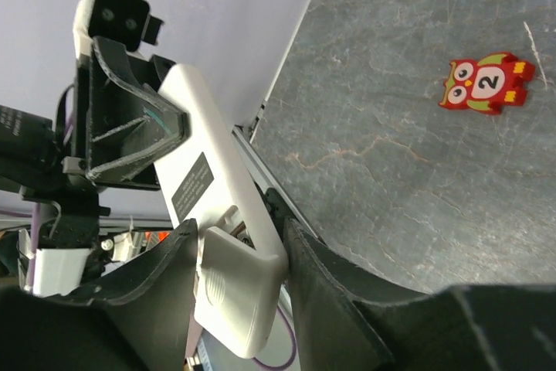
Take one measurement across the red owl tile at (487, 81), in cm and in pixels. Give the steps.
True size ≈ 5.5 cm
Edges: (484, 112), (491, 54)
Size in the image = √((491 − 484)² + (112 − 54)²) = 58 px
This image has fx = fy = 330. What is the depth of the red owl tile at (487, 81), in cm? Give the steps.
Distance from the camera = focal length × true size / size in the image = 330 × 5.5 / 58 = 31.3 cm
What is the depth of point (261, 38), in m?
0.667
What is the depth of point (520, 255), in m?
0.297
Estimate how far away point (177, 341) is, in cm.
9.5
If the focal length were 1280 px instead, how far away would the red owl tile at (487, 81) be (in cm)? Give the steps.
Distance from the camera = focal length × true size / size in the image = 1280 × 5.5 / 58 = 121.4 cm
